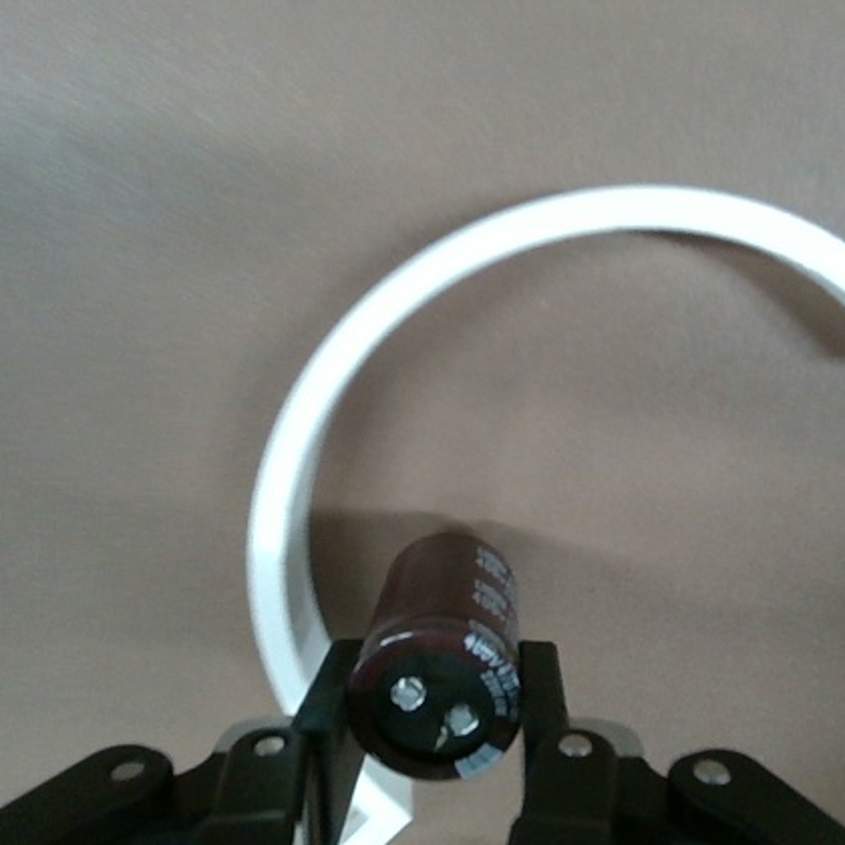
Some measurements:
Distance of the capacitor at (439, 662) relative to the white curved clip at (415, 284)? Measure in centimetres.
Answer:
6.9
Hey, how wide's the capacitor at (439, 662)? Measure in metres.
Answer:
0.027
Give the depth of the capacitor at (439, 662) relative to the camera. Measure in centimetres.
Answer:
13.1
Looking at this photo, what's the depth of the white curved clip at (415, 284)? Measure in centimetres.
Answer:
14.8
